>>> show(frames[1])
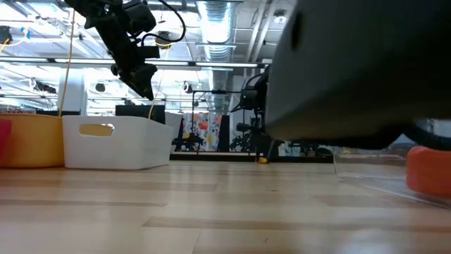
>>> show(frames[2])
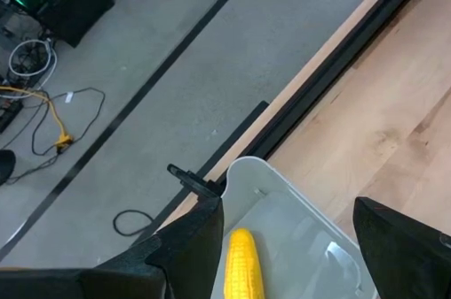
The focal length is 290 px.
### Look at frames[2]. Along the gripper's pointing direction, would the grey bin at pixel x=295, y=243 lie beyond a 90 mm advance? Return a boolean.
true

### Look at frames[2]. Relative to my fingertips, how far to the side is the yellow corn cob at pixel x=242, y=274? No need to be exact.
left: 27 mm

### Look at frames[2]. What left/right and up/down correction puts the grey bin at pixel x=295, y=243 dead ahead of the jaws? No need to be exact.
right: 22 mm, then down: 111 mm

